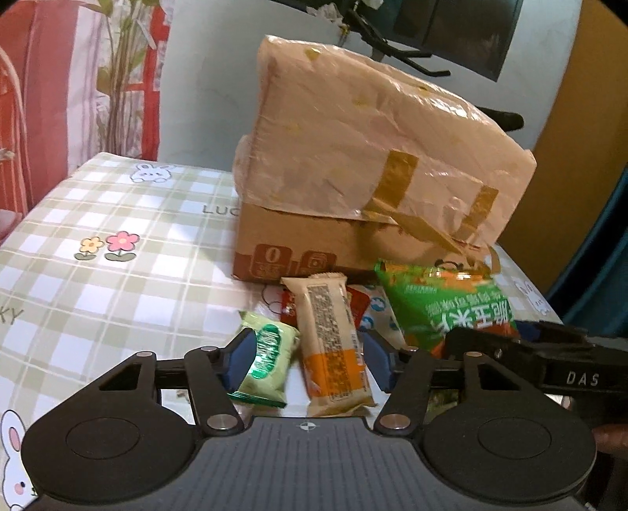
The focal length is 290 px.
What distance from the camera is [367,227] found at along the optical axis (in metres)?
0.268

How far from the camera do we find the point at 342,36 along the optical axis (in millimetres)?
1340

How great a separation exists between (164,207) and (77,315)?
202 millimetres

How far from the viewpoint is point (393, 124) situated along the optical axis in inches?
7.91

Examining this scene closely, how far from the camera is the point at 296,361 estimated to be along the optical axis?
24.2 cm

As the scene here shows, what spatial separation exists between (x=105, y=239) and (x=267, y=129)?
0.770 feet

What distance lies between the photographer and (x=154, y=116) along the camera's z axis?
0.650 metres

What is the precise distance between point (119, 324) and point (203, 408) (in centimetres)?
20.7

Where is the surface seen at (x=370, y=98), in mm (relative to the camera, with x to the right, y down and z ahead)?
(45, -123, 186)

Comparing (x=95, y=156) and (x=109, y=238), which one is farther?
(x=95, y=156)

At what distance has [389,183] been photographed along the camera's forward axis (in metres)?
0.237

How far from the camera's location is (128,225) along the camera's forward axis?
1.029ft

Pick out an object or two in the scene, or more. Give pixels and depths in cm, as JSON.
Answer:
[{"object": "small green packet", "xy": [269, 360], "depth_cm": 19.7}, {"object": "taped cardboard box", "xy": [353, 204], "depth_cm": 24.7}, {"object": "checked tablecloth", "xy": [118, 275], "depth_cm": 25.4}]

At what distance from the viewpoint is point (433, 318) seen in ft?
0.562

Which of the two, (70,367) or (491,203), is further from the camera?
(491,203)

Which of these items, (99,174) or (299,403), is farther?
(99,174)

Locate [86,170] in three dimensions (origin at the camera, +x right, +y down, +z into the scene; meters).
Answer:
(-0.388, -0.167, 0.382)

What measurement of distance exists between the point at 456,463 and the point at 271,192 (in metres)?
0.222
